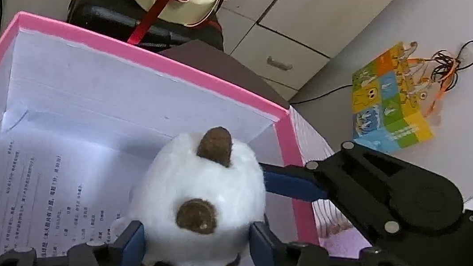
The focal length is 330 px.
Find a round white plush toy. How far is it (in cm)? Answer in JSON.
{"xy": [204, 188], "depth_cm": 14.5}
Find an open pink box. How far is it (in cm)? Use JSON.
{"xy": [143, 81], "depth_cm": 21.5}
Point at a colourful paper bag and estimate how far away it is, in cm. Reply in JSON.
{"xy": [392, 103], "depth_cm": 71.2}
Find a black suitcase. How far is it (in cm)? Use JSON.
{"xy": [111, 5], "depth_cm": 61.6}
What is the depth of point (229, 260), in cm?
15.1
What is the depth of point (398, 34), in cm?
85.0
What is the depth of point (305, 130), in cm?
48.2
